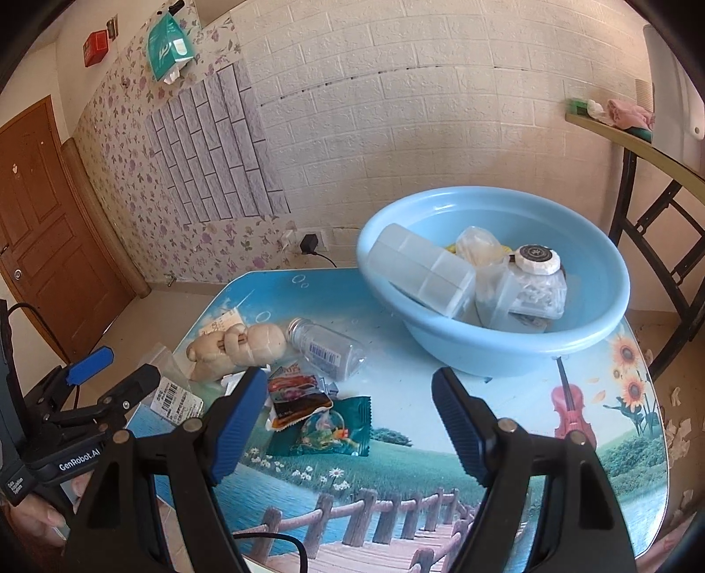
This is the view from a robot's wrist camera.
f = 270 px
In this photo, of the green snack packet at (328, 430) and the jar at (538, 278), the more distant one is the green snack packet.
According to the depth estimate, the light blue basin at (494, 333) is 12.9 centimeters from the camera.
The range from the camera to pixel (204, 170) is 87.7 centimeters.
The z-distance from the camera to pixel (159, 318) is 139.7 centimeters.
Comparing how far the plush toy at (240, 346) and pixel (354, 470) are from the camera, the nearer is pixel (354, 470).
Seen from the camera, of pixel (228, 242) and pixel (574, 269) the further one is pixel (228, 242).
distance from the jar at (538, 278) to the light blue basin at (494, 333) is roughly 7.7 centimeters
